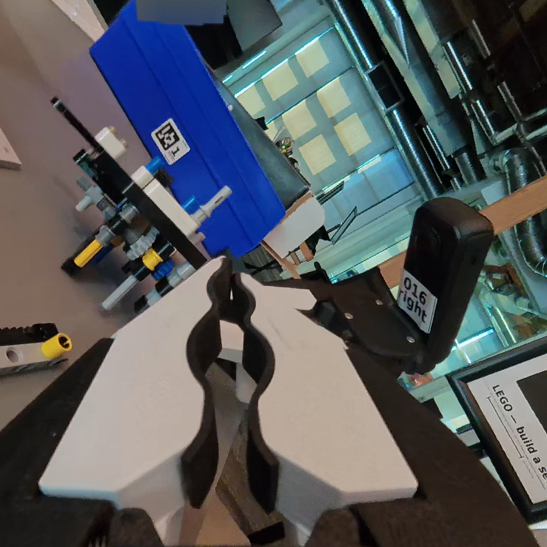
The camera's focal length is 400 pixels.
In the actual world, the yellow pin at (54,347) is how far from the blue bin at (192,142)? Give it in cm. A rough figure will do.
36
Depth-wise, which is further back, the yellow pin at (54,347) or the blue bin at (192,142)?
blue bin
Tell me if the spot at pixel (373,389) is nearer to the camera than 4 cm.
No.
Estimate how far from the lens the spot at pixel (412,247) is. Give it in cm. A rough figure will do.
26
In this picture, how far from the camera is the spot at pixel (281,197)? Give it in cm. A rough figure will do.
50
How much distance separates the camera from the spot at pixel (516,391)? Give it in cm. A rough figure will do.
67
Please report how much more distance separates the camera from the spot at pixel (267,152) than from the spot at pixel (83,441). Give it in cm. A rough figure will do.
43
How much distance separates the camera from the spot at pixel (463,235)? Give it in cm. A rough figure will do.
22
